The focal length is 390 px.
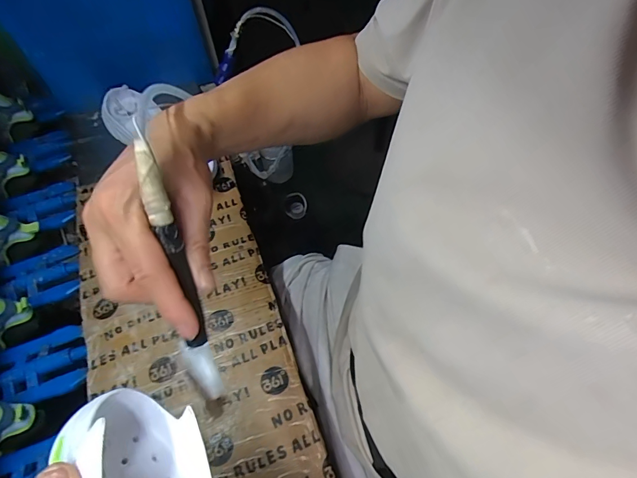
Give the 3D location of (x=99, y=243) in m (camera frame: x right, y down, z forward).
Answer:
(-0.132, 0.003, 0.235)

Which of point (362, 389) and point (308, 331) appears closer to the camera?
point (362, 389)

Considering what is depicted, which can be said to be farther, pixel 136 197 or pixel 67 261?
pixel 67 261

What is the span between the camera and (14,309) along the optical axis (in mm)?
524

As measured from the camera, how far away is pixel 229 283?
544 mm

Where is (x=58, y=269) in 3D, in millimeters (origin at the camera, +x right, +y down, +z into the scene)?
(-401, 47, 601)

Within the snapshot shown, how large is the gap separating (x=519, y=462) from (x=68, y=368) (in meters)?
0.552

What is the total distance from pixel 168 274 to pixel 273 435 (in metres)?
0.296

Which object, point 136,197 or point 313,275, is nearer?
point 136,197

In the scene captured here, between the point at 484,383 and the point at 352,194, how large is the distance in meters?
1.045

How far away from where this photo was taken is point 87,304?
53.7 centimetres

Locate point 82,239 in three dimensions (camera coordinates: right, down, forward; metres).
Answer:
(-0.362, 0.001, 0.597)

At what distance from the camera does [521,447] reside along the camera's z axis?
0.202 metres

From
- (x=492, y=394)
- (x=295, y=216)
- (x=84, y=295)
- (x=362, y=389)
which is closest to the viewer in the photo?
(x=492, y=394)

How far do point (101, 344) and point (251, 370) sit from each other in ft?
0.660

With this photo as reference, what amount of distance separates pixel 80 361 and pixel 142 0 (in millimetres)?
612

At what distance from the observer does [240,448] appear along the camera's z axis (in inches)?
17.19

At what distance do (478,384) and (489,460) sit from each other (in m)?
0.044

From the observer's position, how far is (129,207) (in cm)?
22.5

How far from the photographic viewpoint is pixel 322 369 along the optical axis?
0.545m

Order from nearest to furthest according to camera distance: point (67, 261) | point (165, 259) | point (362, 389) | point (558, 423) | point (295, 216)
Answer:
1. point (558, 423)
2. point (165, 259)
3. point (362, 389)
4. point (67, 261)
5. point (295, 216)

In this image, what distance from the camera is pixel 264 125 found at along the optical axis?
1.093 ft

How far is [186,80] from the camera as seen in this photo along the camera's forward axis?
1133mm
